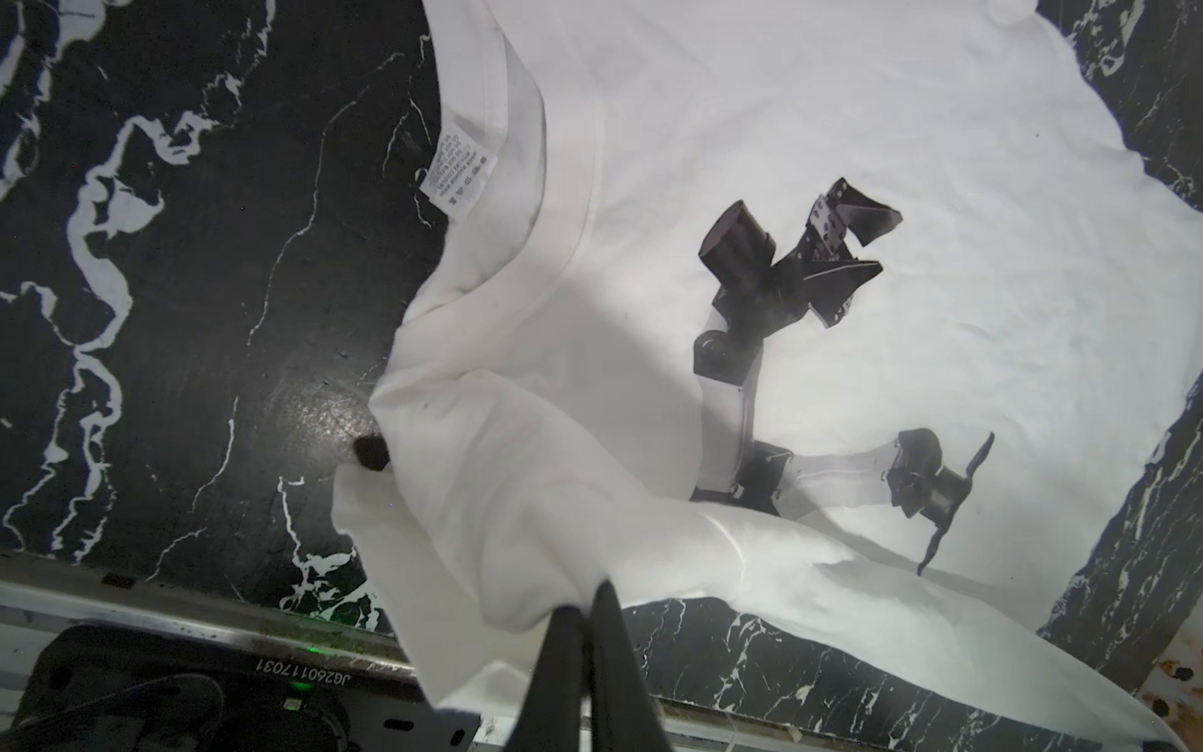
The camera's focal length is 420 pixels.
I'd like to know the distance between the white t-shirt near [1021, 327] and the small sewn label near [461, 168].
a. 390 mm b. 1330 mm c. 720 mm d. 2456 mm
a
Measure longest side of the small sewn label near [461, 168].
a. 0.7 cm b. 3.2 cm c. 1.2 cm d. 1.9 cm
b
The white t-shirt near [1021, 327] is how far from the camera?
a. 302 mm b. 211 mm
a
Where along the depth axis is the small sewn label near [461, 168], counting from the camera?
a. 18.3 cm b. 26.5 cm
a
